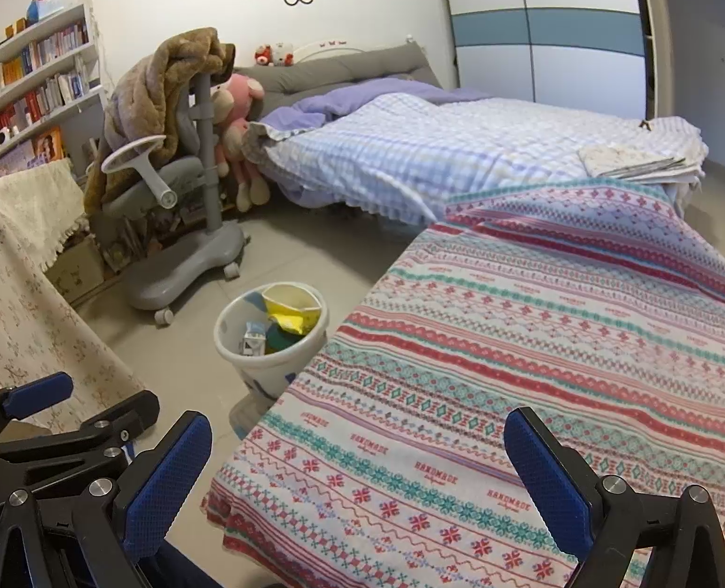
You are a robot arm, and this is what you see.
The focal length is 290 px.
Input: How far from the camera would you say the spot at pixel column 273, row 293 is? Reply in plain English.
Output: About 0.541 metres from the camera.
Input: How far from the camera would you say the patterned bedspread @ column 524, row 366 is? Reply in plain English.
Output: About 0.330 metres from the camera.
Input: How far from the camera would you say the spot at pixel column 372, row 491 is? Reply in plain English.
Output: About 0.234 metres from the camera.
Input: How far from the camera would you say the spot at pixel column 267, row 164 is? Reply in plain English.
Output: About 1.404 metres from the camera.
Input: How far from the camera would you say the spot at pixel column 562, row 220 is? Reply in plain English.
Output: About 0.462 metres from the camera.
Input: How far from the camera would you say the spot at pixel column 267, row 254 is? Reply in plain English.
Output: About 1.378 metres from the camera.
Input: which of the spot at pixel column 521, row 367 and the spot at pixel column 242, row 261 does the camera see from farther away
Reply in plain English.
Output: The spot at pixel column 242, row 261 is farther.
